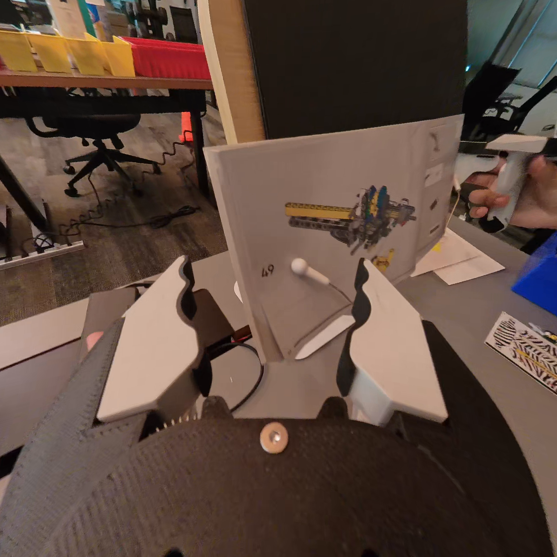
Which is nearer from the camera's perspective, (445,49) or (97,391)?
(97,391)

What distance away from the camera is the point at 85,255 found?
4.267 feet

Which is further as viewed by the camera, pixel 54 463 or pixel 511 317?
pixel 511 317

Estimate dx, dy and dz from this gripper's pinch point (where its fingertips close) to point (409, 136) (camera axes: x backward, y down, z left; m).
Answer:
(-0.024, -0.093, -0.099)

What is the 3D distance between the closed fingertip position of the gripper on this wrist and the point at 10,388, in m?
0.331

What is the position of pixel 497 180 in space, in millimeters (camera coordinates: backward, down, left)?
(-297, -124, -278)

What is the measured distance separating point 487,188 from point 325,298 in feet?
1.040

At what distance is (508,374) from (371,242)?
0.341m

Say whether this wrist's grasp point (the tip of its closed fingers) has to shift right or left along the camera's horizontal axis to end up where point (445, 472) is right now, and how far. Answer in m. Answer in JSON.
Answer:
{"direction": "right", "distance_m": 0.034}

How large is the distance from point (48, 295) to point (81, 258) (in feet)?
0.840

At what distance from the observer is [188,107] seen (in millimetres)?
1237

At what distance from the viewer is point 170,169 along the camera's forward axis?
2.102m

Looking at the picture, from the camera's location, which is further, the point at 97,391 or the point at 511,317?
the point at 511,317

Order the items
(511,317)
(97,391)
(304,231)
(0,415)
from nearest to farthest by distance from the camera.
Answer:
(97,391)
(304,231)
(0,415)
(511,317)

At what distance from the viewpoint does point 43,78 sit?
84.1 cm

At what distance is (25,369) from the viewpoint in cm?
26.4

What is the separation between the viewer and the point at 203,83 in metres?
1.131

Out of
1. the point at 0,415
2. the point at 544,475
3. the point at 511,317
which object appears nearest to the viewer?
the point at 0,415

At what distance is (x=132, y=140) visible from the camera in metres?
2.434

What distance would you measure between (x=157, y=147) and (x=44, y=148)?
0.917 m

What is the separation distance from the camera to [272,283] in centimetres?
14.0

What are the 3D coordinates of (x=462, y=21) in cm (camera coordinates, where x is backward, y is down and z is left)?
(-21.1, -23.2, -16.6)

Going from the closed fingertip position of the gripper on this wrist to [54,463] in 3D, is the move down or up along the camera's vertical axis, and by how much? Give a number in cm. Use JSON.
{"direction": "down", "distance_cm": 5.3}

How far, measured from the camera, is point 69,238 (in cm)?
137.4

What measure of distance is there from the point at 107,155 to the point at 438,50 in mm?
2160

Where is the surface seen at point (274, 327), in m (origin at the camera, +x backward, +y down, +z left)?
(-0.149, 0.031, 0.002)

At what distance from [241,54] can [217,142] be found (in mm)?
3016
